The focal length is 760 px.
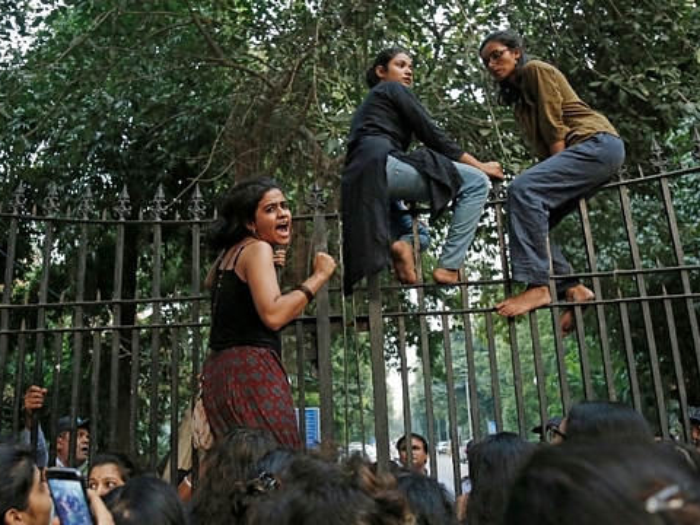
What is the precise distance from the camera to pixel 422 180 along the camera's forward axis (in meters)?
4.15

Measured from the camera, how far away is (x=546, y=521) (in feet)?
2.63

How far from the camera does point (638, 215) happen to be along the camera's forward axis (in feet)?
34.9

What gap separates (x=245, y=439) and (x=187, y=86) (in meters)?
6.64

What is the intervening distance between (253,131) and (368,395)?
1663 centimetres

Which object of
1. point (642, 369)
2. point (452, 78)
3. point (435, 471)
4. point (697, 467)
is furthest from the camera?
point (642, 369)

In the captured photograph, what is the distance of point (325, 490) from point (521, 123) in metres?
3.67

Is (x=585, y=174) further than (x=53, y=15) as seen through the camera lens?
No

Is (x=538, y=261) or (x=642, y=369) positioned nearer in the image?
(x=538, y=261)

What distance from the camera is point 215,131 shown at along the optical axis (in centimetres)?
966

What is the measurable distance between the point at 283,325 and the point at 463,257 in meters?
1.20

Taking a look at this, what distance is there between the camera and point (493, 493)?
2.71 meters

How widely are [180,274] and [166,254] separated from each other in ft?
1.92

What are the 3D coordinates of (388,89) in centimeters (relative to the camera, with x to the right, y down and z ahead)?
(21, -95, 422)

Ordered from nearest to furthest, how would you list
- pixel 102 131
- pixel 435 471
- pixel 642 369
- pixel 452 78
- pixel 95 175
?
pixel 435 471 < pixel 452 78 < pixel 102 131 < pixel 95 175 < pixel 642 369

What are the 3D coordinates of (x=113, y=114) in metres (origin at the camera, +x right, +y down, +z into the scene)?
(-2.78, -1.74, 8.77)

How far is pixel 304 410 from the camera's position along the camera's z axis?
167 inches

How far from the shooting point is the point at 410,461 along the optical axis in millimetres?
4097

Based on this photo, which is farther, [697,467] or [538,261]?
[538,261]

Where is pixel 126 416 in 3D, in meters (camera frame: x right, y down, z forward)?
(-3.35, 2.30, 11.22)

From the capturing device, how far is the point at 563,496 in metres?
0.80

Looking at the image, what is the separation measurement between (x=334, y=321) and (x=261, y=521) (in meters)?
2.59

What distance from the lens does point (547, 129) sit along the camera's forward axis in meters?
4.47
